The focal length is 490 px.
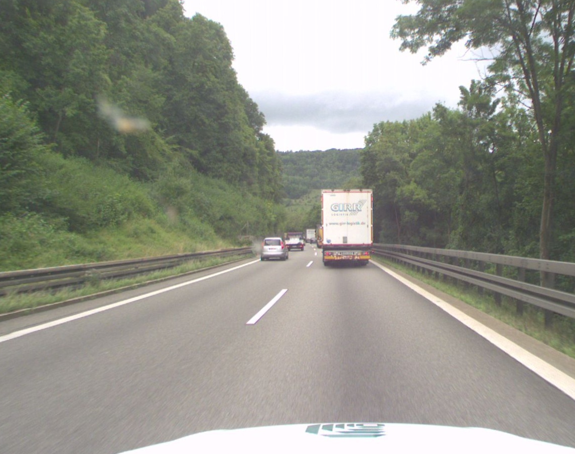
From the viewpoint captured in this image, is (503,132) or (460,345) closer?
(460,345)

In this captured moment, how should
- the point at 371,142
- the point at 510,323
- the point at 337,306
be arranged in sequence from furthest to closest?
the point at 371,142, the point at 337,306, the point at 510,323

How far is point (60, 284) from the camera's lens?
43.0ft

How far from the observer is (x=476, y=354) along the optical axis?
5925 mm

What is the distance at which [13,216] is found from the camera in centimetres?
1751

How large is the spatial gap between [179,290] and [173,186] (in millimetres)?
20543

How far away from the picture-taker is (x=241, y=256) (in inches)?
1376

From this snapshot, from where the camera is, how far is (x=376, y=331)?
7.52 metres

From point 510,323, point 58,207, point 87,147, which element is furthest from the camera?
point 87,147

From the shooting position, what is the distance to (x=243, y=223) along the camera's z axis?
42649mm

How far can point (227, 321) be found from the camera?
29.3 feet

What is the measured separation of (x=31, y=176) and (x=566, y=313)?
1988 centimetres

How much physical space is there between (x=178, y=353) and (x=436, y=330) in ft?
12.9

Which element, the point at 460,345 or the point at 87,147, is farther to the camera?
the point at 87,147

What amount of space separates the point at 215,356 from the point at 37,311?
628 centimetres

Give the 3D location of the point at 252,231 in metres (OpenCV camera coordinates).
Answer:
(-2.85, 0.46, 44.33)

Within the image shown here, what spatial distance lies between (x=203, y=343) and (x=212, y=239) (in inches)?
1164

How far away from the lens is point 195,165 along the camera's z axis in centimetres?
5572

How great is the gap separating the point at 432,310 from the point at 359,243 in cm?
1363

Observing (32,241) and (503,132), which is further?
(503,132)

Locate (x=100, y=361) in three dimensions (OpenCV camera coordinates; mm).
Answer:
(-2286, 1667, 6341)

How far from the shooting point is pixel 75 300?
12.6 m

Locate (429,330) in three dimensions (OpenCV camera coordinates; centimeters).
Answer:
(230, 164, 755)
